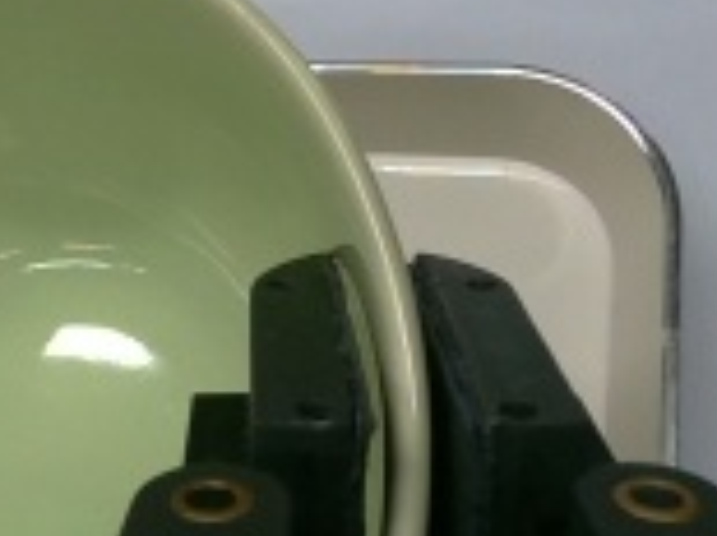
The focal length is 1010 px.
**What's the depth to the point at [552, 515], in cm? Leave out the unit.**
7.7

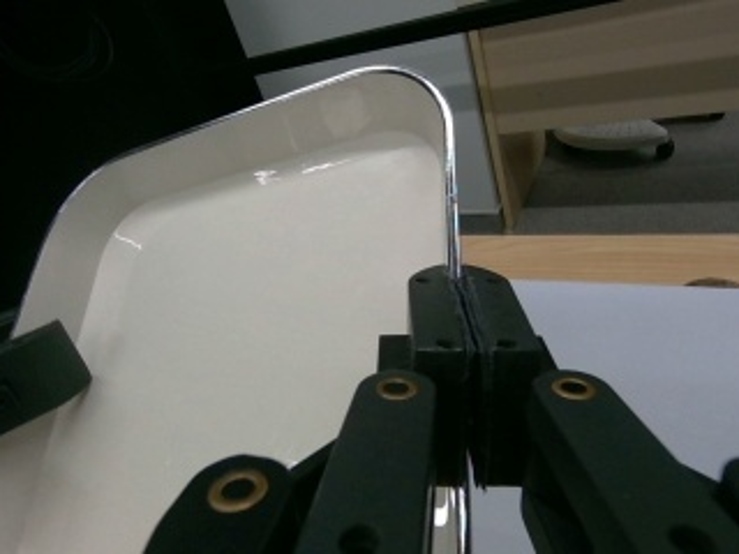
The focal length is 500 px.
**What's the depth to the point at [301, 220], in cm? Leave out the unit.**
21.0

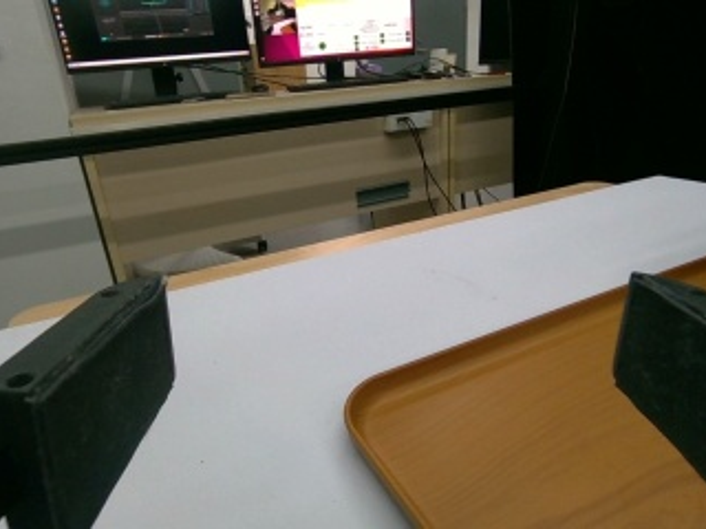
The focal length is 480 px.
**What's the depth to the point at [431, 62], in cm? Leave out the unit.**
182.7

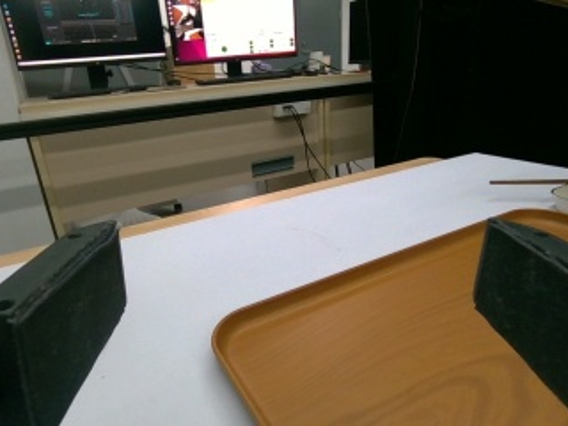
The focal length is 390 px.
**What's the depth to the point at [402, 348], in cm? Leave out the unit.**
24.7

